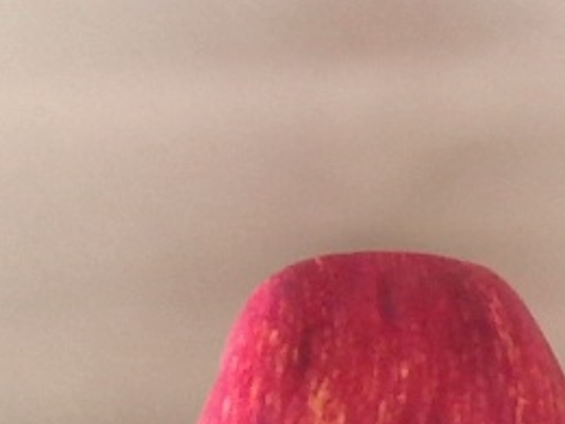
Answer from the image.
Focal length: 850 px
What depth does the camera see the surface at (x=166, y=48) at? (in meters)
The surface at (x=166, y=48) sits about 0.29 m away.
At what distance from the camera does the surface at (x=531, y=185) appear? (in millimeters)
Maybe 287 mm.
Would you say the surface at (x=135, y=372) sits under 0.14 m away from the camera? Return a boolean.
False
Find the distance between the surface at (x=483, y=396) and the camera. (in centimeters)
That's 11 cm.
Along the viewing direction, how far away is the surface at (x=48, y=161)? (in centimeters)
Estimated at 31 cm.
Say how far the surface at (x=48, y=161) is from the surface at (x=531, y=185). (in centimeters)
About 17 cm apart.
